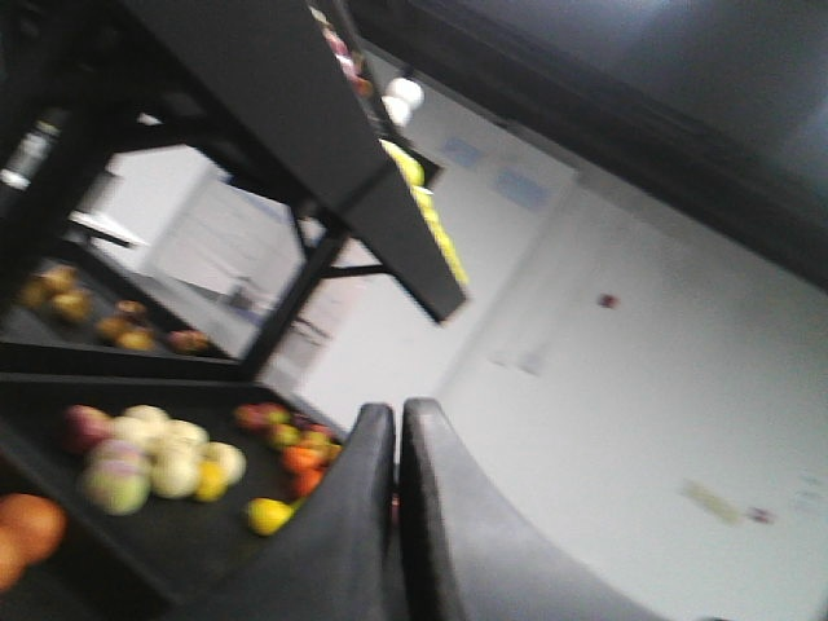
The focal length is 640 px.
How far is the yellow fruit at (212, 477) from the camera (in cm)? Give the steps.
Actual size ≈ 7.1 cm
Endpoints: (208, 501), (216, 462)
Size in the image = √((216 − 208)² + (501 − 462)²) = 40 px
Distance from the camera = focal length × actual size ÷ size in the image = 640 × 7.1 ÷ 40 = 113.6 cm
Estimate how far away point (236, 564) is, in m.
1.069
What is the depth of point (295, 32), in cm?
62.8
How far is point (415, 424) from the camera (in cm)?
10.9
